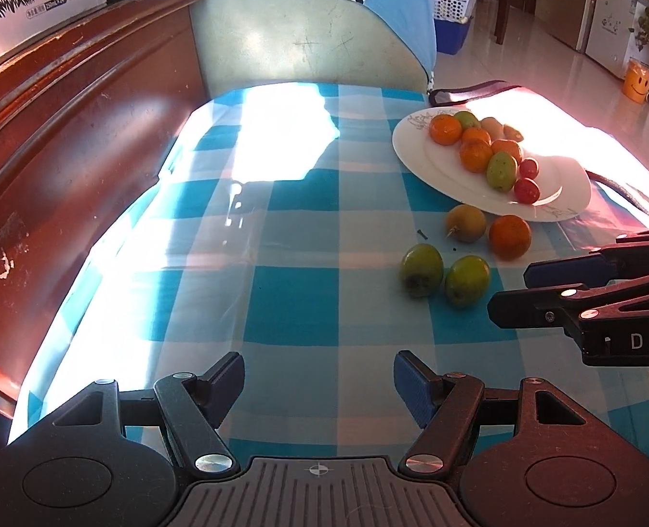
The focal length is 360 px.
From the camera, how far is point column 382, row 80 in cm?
44 cm
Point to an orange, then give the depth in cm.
column 510, row 237, 22 cm
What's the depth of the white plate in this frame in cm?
31 cm
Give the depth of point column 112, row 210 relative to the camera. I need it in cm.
26 cm
